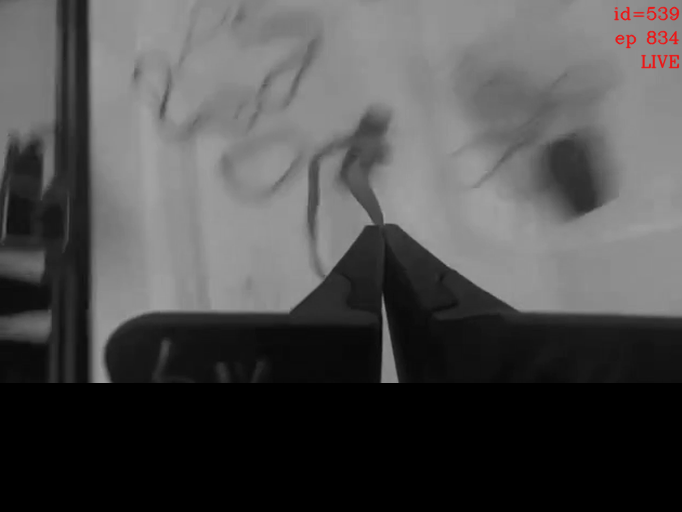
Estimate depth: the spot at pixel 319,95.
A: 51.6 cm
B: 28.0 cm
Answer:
B
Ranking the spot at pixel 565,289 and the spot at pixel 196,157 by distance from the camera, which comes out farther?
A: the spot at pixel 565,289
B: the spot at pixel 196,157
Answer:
B
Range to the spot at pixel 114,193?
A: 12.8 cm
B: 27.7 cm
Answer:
B
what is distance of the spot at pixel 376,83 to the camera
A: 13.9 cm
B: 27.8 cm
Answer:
B
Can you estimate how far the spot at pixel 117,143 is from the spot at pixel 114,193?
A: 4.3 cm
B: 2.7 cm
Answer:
A
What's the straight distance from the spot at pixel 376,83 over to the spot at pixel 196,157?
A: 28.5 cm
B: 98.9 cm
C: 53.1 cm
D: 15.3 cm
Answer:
D
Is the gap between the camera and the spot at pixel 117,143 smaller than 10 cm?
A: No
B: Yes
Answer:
A
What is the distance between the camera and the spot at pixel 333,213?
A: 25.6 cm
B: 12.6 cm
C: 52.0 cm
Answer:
A
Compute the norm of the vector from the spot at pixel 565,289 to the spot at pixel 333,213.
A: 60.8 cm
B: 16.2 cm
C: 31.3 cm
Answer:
B
